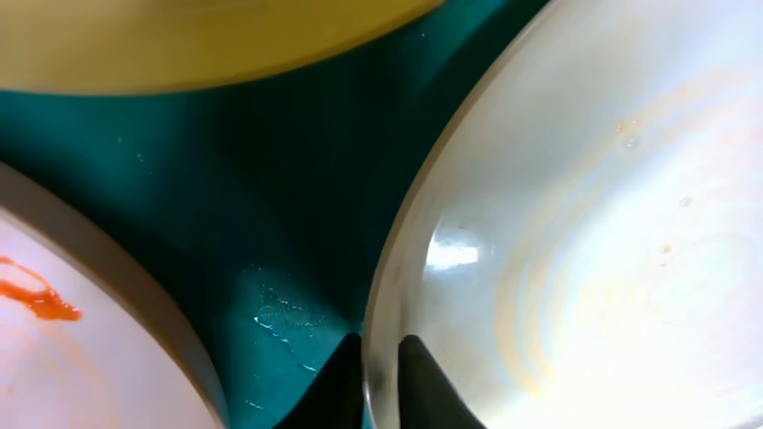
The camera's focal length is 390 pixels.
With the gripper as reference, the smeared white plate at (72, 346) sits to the left.
